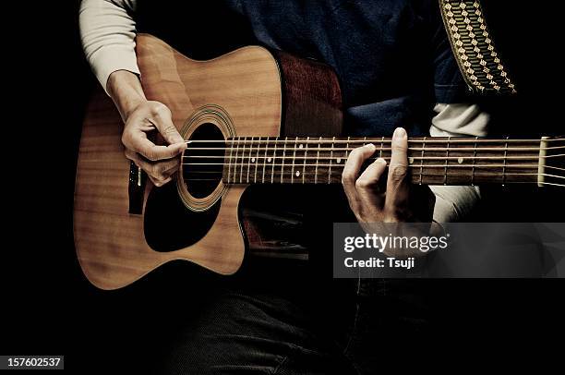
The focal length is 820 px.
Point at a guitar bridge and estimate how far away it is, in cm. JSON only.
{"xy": [136, 188], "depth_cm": 106.8}
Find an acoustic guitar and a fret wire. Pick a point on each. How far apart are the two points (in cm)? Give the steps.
Acoustic guitar: at (244, 152), depth ≈ 94.0 cm
Fret wire: at (504, 163), depth ≈ 79.0 cm
Gap in the image plane ≈ 25.8 cm
Depth gap = 94.0 - 79.0 = 15.0 cm
Total distance = √(gap in the image plane² + depth gap²) = √(25.8² + 15.0²) = 29.8 cm
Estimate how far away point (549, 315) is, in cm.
89.8
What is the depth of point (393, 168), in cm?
83.7
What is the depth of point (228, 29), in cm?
112.4
